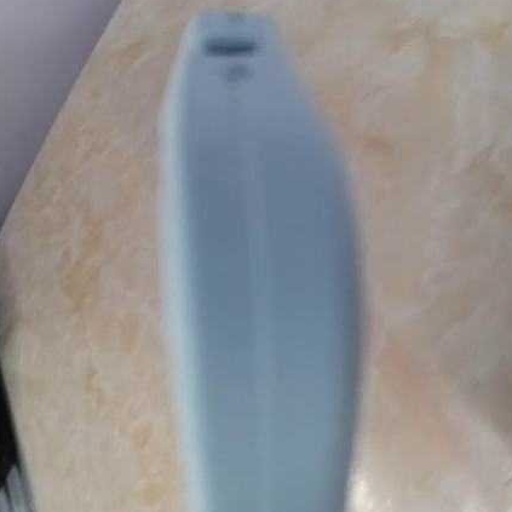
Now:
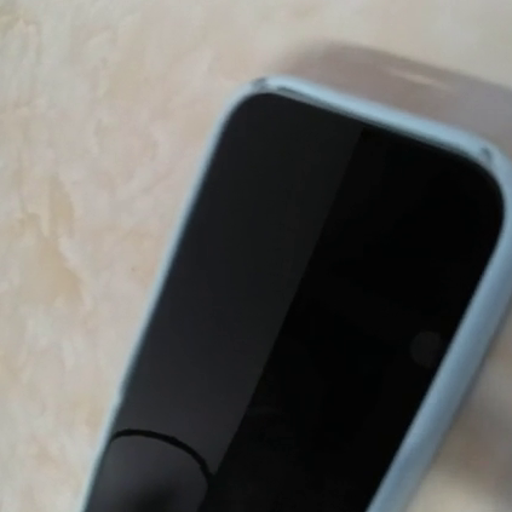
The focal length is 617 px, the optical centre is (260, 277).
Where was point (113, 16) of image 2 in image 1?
out of view
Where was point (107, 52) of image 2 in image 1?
out of view
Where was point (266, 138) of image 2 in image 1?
out of view
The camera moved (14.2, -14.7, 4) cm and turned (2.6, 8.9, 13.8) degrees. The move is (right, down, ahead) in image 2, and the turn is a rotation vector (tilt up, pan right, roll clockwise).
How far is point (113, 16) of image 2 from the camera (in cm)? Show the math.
In image 1: out of view, so can't triangulate
Estimated depth ≈ 19.7 cm
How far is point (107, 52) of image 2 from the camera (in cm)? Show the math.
In image 1: out of view, so can't triangulate
Estimated depth ≈ 19.7 cm
